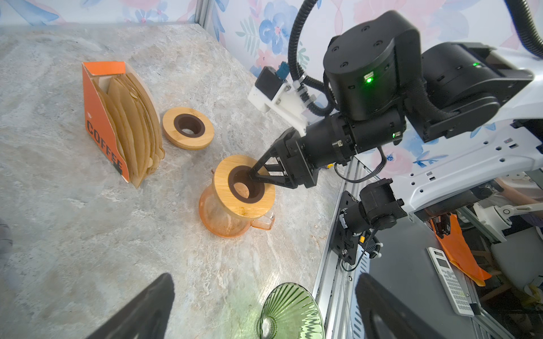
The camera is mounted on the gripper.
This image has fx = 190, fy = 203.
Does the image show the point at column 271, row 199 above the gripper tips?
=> Yes.
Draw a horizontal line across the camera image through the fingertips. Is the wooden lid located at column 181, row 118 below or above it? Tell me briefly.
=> The wooden lid located at column 181, row 118 appears above the fingertips in the camera image.
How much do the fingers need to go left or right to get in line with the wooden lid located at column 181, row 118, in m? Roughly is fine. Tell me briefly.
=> Probably 0.17 meters to the left.
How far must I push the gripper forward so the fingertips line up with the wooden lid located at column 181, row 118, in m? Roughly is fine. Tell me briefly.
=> Roughly 0.34 meters.
